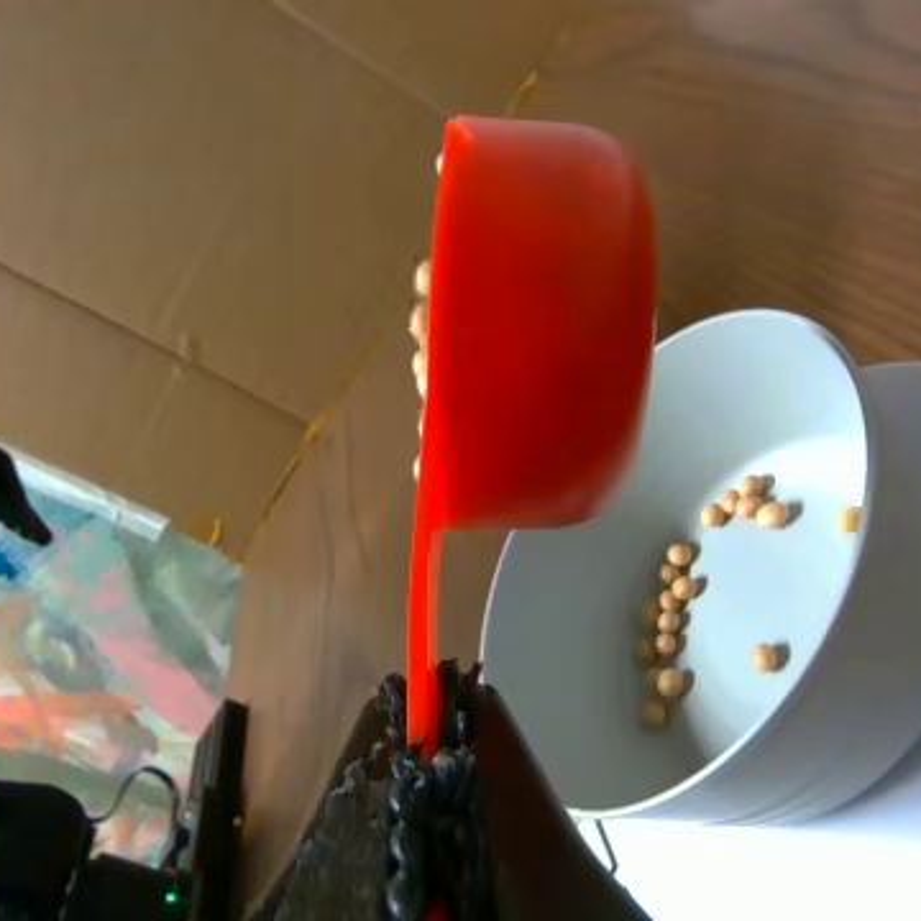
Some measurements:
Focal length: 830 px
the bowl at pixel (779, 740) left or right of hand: Right.
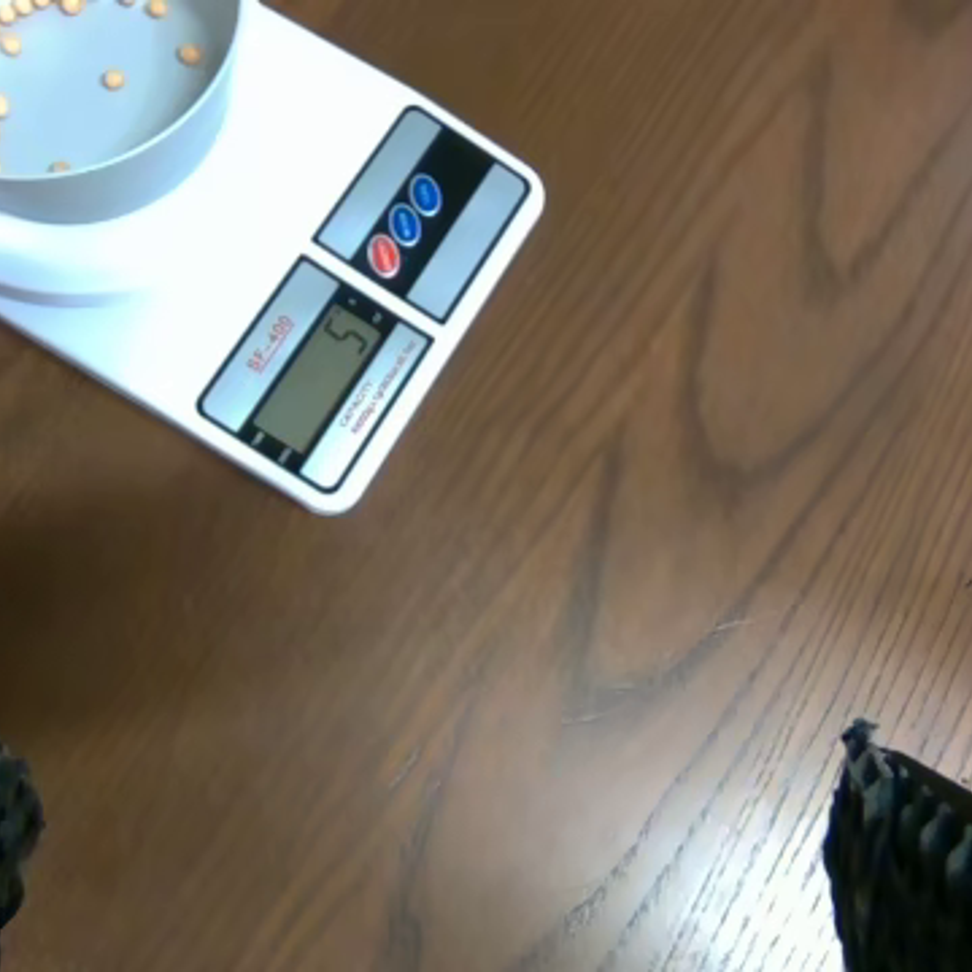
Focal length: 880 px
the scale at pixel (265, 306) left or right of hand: Left.
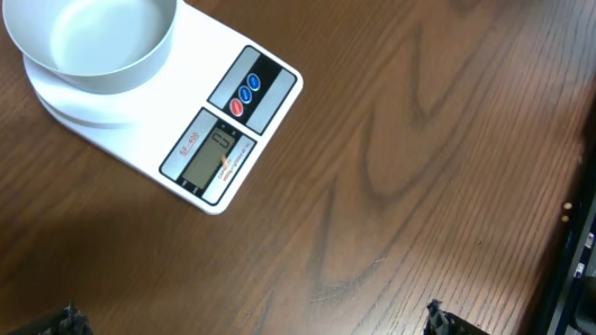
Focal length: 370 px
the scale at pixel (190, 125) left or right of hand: Left.
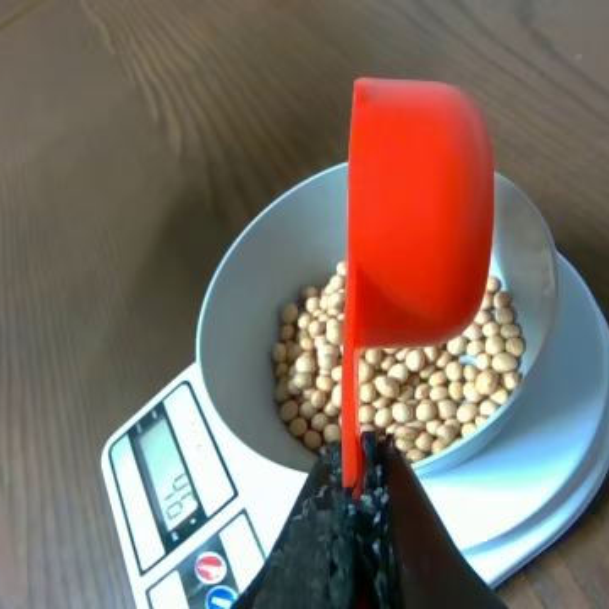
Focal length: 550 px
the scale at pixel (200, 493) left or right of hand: Left.
